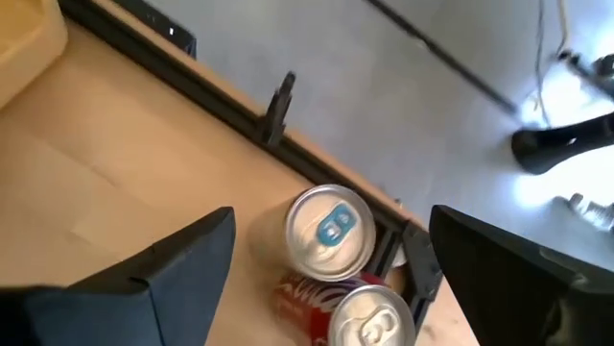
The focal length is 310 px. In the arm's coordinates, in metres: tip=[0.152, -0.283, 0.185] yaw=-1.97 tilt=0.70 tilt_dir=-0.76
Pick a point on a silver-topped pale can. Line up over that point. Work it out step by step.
Silver-topped pale can: pixel (329, 231)
Going straight down, the gripper lands at: (289, 240)
Offset right in the picture ≈ 0.024 m
Offset up in the picture ≈ 0.006 m
Picture right, in the arm's axes = (cos(yaw), sin(yaw)) = (cos(-1.97), sin(-1.97)) = (-0.389, -0.921)
Picture up, in the arm's axes = (-sin(yaw), cos(yaw)) = (0.921, -0.389)
Move = offset right × picture right + offset up × picture up = 0.024 × (-0.389, -0.921) + 0.006 × (0.921, -0.389) = (-0.004, -0.024) m
Goal = tip + move = (0.152, -0.283) + (-0.004, -0.024) = (0.148, -0.307) m
Length of the move = √((-0.004)² + (-0.024)²) = 0.024 m
Lined up to begin with (within 0.02 m)? 0.024 ≥ 0.02, so no
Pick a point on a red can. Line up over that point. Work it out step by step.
Red can: pixel (369, 322)
Going straight down, the gripper lands at: (289, 240)
Offset right in the picture ≈ 0.050 m
Offset up in the picture ≈ -0.045 m
Picture right, in the arm's axes = (cos(yaw), sin(yaw)) = (cos(-1.97), sin(-1.97)) = (-0.389, -0.921)
Picture up, in the arm's axes = (-sin(yaw), cos(yaw)) = (0.921, -0.389)
Move = offset right × picture right + offset up × picture up = 0.050 × (-0.389, -0.921) + (-0.045) × (0.921, -0.389) = (-0.061, -0.029) m
Goal = tip + move = (0.152, -0.283) + (-0.061, -0.029) = (0.091, -0.312) m
Length of the move = √((-0.061)² + (-0.029)²) = 0.068 m
Lined up to begin with (within 0.02 m)? 0.068 ≥ 0.02, so no
